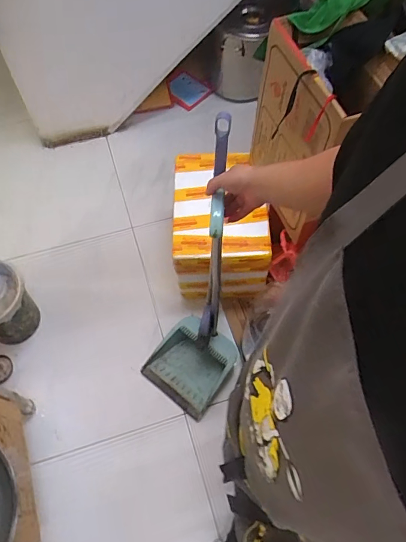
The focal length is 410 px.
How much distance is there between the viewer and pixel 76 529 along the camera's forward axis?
1.182 metres

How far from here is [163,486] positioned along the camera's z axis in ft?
4.136

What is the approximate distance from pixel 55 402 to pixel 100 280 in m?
0.450

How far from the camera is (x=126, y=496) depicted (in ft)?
4.058

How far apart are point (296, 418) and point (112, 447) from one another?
3.695ft

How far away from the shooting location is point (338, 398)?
0.882ft

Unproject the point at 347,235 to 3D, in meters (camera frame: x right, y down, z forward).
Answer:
(0.098, -0.024, 0.276)

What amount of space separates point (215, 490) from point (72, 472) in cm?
44.4

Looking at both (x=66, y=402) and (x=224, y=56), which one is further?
(x=224, y=56)

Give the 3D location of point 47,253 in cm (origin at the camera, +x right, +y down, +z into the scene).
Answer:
(-61.1, -6.9, 159.5)

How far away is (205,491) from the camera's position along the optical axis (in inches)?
49.63

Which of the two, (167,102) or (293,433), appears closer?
(293,433)

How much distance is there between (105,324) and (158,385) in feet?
1.021

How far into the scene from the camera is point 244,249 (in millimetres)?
1265

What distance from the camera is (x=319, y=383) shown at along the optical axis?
0.951 ft

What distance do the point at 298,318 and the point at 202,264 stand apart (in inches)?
39.19

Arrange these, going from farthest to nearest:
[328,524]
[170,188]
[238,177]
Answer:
[170,188], [238,177], [328,524]

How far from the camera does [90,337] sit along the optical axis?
1.462 m

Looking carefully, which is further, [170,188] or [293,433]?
[170,188]

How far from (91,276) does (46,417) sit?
510 mm

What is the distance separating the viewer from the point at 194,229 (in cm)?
130.5

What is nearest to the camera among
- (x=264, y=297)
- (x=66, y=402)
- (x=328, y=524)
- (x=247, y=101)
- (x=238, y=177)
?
(x=328, y=524)

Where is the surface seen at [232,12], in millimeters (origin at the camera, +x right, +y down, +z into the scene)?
(117, -1039, 1637)
